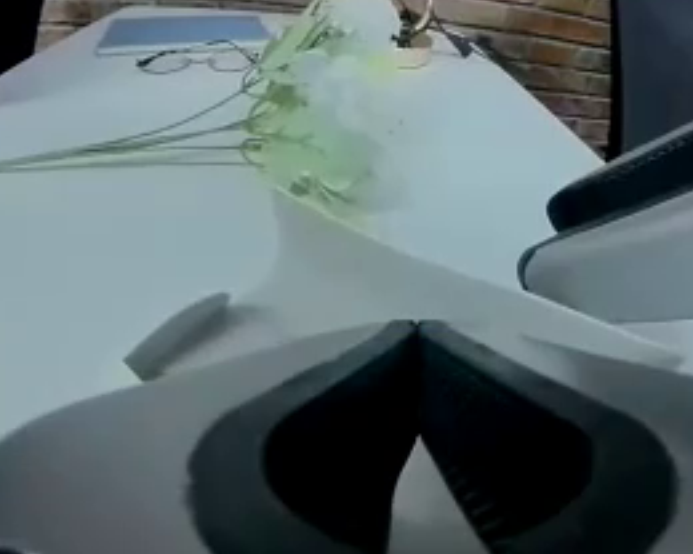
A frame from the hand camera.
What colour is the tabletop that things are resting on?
The tabletop is white.
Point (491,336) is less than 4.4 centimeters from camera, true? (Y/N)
N
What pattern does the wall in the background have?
The wall has a pattern of brown bricks with lines of mortar between them.
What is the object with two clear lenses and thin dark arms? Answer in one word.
Glasses
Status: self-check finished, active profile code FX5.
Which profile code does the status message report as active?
The active profile code is FX5.
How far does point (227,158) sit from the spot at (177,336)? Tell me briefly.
Roughly 15.0 centimeters in a straight line.
